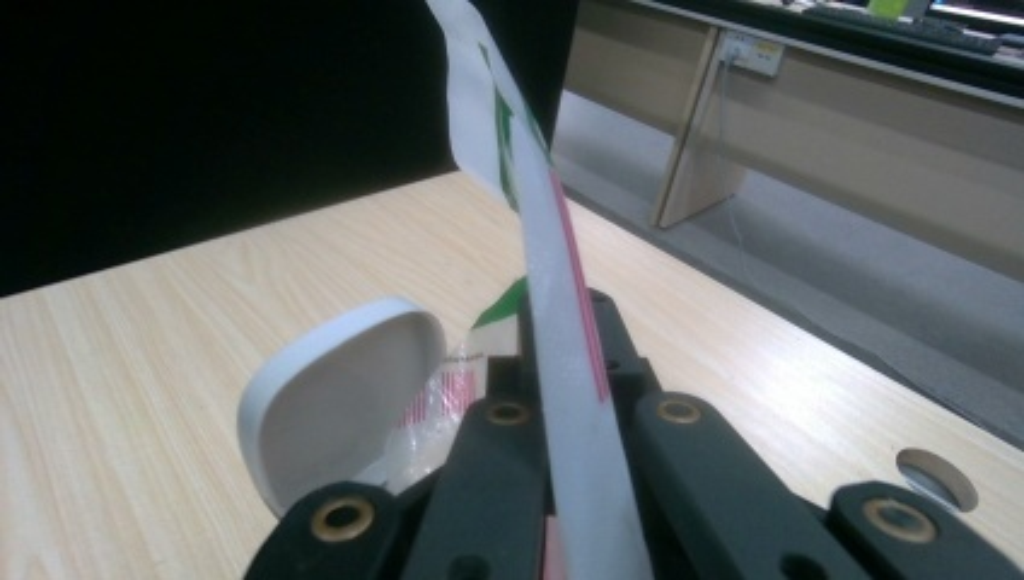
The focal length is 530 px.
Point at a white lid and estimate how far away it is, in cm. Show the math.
Pixel: (332, 390)
Opposite edges: (245, 453), (443, 340)
Size in the image = sqrt((443 - 245)^2 + (453 - 340)^2) = 228 px
Physical size ≈ 7.3 cm
Distance from the camera = focal length * physical size / size in the image = 530 * 7.3 / 228 = 17.0 cm
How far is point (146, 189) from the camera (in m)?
0.727
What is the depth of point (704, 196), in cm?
191.6
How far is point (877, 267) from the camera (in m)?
1.896
